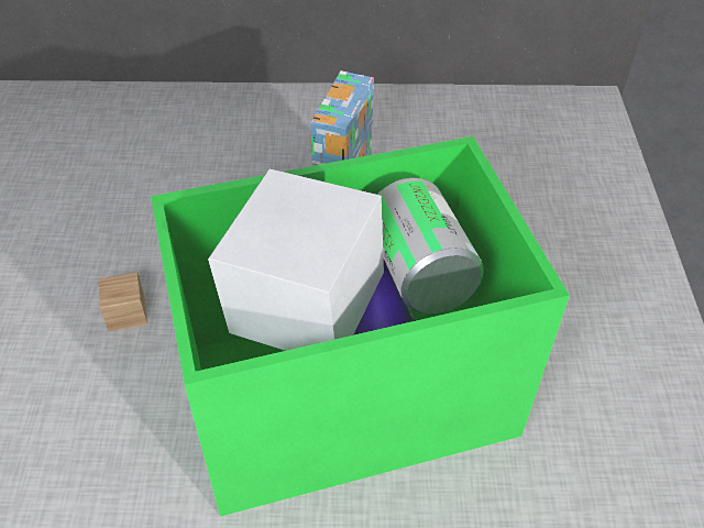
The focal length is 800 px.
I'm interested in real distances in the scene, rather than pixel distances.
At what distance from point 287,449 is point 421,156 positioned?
28.9cm

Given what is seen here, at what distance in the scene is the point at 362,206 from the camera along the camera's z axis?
2.080 ft

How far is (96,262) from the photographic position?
93.1 centimetres

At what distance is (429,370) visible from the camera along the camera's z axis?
2.109 ft

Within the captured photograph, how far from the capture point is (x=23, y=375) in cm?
82.6

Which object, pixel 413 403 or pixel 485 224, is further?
pixel 485 224

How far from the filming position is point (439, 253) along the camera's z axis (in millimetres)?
650

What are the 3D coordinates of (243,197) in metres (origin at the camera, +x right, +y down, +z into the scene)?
(-0.096, -0.059, 0.709)

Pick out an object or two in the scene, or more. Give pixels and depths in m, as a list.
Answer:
- cube (122, 301): 0.838 m
- box (299, 262): 0.598 m
- can (427, 248): 0.656 m

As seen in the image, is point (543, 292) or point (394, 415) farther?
point (394, 415)

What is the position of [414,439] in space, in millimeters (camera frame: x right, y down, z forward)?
(57, 160, 724)

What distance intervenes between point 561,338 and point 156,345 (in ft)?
1.434

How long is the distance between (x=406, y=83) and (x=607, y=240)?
0.387 metres

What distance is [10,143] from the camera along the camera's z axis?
1070 millimetres

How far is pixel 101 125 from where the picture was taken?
1.096 meters

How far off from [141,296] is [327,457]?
0.957 feet

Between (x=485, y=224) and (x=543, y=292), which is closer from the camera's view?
(x=543, y=292)

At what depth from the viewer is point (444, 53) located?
1127mm
